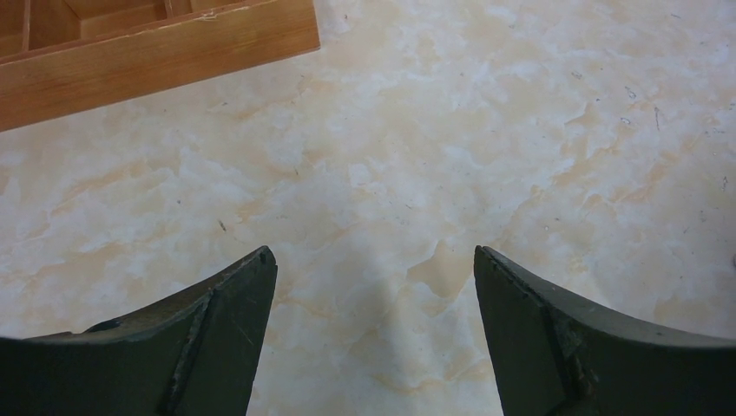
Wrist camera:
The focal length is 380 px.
Q: At what distance from the camera does the wooden tray seen at 156,52 appear in m?
A: Approximately 0.239 m
Q: Quick one: depth of point 525,76 in m?
A: Approximately 0.268 m
Q: What's the 3D distance point 395,221 to the wooden tray seen at 156,52 in m?
A: Approximately 0.188 m
Q: Depth of point 189,237 from the viewer in m?
A: Approximately 0.225 m
